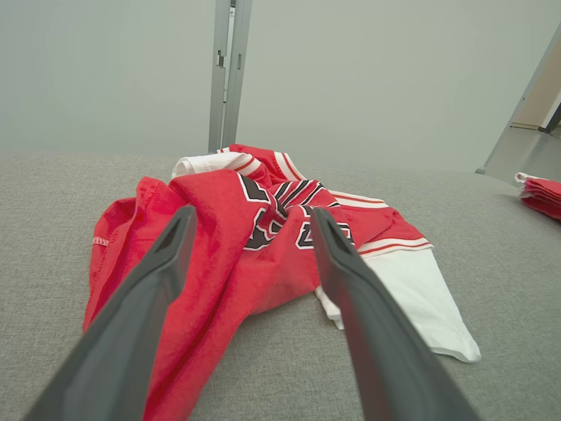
By my estimate, pixel x=28, y=234 is 23.3 centimeters from the camera.
The estimated depth of pixel x=256, y=34 from the camera is 65.6 centimeters.
A straight line from pixel x=28, y=234 to pixel x=381, y=266 would be 33.5 centimeters long.
From the viewpoint of this photo, pixel x=109, y=285 is 16.5 centimeters away.
Pixel x=330, y=331 lies at roughly 22.5 centimeters from the camera.
The camera's distance to pixel x=381, y=266 comes out to 28.6 centimeters.
